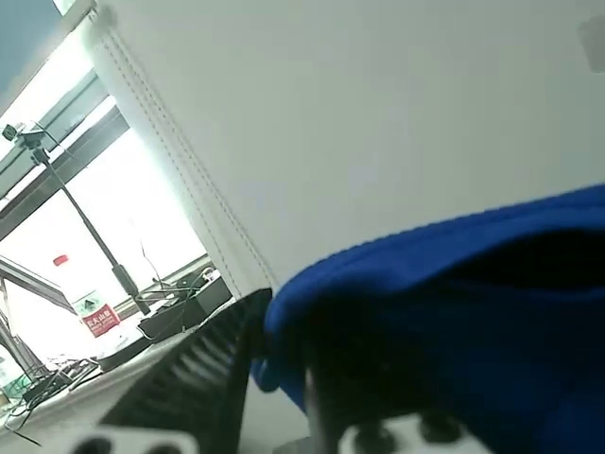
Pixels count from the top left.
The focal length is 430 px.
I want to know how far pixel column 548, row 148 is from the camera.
53.3 cm
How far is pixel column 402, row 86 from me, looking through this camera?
56.9 cm
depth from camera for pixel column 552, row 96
51.8 cm
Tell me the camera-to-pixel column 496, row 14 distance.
51.4 cm
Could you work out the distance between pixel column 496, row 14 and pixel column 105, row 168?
88.0 cm
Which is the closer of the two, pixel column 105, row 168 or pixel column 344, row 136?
pixel column 344, row 136
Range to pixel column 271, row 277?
70.2 cm
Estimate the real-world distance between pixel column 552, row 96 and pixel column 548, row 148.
6.1 cm
